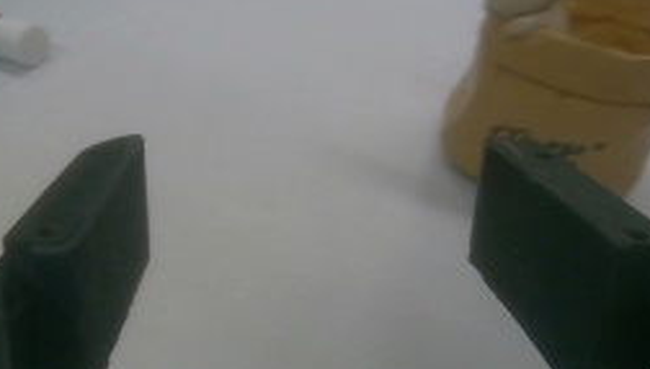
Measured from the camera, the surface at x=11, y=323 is 2.6 inches away.
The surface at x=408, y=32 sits 14.1 inches from the camera.
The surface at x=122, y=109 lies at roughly 11.3 inches from the camera.
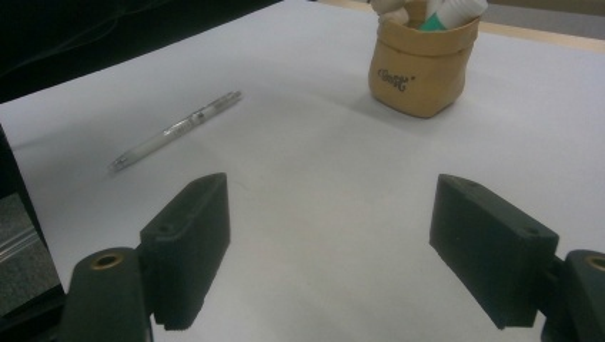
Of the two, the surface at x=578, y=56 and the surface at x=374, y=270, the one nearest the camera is the surface at x=374, y=270.
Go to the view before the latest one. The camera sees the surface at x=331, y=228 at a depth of 9.2 inches.
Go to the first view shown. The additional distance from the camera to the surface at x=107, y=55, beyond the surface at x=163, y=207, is 3.6 inches.
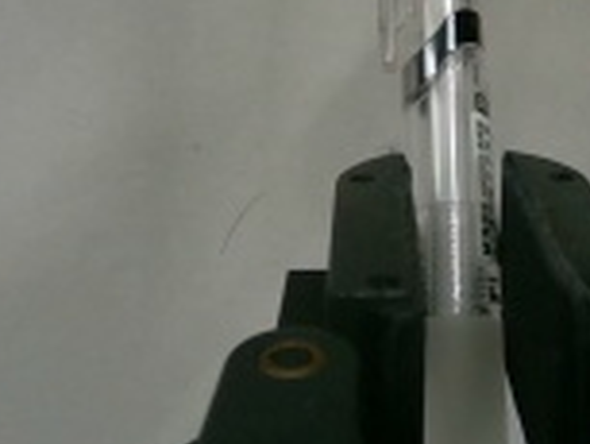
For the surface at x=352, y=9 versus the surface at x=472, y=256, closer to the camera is the surface at x=472, y=256.
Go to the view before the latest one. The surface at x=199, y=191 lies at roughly 3.4 inches from the camera.
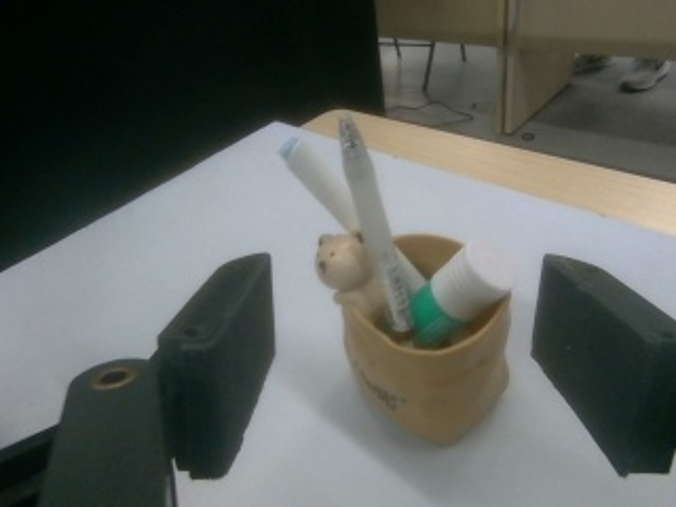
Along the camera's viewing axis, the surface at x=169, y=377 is 2.7 inches out.
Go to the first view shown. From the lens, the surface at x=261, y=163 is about 10.3 inches away.
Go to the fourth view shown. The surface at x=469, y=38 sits 63.6 inches from the camera.
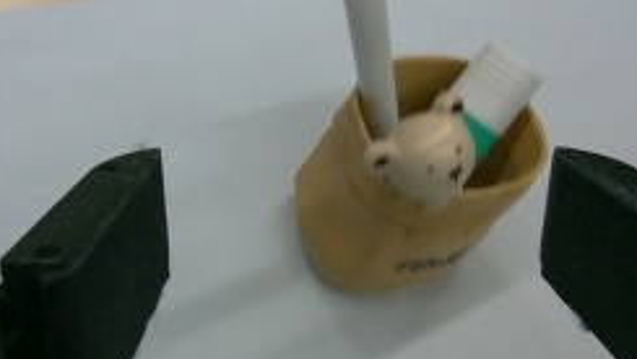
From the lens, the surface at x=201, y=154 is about 10.6 inches away.
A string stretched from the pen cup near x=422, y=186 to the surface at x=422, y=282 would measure 3.9 inches.
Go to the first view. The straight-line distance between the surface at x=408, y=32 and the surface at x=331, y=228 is 7.0 inches.
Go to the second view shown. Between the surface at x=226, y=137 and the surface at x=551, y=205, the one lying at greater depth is the surface at x=226, y=137.
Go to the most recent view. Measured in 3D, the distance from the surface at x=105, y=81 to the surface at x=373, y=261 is 6.5 inches.
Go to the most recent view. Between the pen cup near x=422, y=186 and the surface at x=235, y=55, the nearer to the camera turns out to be the pen cup near x=422, y=186.
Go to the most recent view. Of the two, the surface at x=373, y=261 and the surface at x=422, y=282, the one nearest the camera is the surface at x=373, y=261.
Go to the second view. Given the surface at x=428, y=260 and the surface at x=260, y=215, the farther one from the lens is the surface at x=260, y=215.
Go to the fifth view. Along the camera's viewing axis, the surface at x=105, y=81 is 11.1 inches out.
